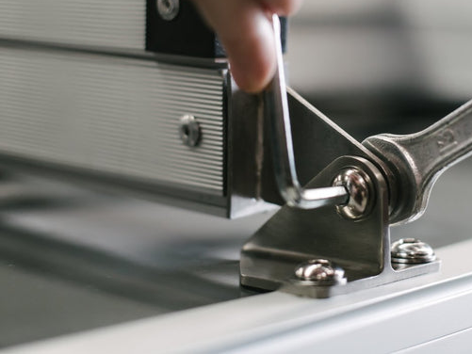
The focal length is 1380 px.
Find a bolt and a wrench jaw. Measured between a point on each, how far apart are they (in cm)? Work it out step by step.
Bolt: at (320, 273), depth ≈ 35.7 cm
Wrench jaw: at (401, 178), depth ≈ 37.0 cm
Offset in the image plane ≈ 3.2 cm
Depth offset = 37.0 - 35.7 = 1.3 cm
Total distance = √(offset in the image plane² + depth offset²) = √(3.2² + 1.3²) = 3.5 cm
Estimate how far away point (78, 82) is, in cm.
43.4
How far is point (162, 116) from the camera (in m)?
0.41
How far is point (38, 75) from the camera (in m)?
0.45
